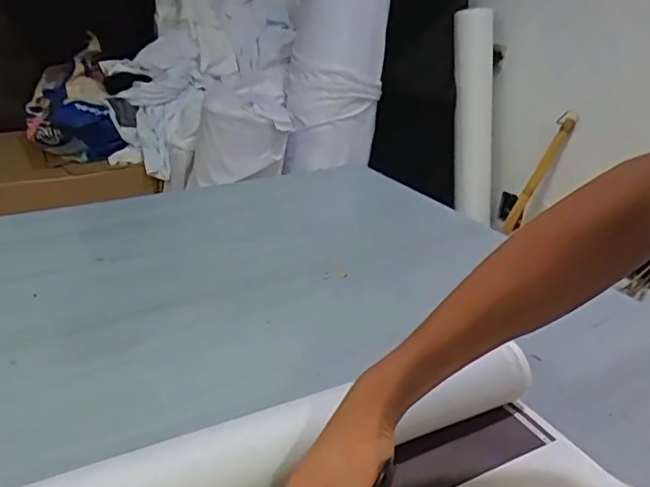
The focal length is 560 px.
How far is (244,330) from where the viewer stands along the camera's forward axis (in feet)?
2.160

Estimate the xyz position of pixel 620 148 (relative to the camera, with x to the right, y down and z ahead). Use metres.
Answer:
(0.761, -0.244, 1.533)

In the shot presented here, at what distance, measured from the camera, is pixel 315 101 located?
5.078ft

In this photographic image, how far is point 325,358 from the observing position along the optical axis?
623 mm

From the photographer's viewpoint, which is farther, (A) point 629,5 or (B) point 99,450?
(A) point 629,5

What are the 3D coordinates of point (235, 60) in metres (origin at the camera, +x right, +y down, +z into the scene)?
(-0.302, -0.611, 1.860)

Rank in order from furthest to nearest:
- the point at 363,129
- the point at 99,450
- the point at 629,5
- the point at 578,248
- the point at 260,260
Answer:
the point at 363,129 > the point at 629,5 > the point at 260,260 > the point at 99,450 > the point at 578,248

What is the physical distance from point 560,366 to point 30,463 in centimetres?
54.5

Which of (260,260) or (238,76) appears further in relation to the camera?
(238,76)

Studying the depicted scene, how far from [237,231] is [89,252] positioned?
0.232 m

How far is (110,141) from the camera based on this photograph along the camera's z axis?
5.430 ft

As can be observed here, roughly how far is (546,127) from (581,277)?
4.443ft

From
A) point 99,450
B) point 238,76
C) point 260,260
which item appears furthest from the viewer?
point 238,76

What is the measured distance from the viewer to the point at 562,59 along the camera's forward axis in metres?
1.498

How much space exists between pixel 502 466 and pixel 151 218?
639 mm

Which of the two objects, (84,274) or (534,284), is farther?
(84,274)

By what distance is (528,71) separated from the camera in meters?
1.691

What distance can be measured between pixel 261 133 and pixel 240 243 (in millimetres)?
608

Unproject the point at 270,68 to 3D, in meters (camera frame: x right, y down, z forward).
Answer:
(-0.183, -0.571, 1.836)

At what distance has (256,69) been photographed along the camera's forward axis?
6.065 feet

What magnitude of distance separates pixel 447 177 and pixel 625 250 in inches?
54.62

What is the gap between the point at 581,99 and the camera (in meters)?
1.528

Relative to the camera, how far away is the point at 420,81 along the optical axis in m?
1.669
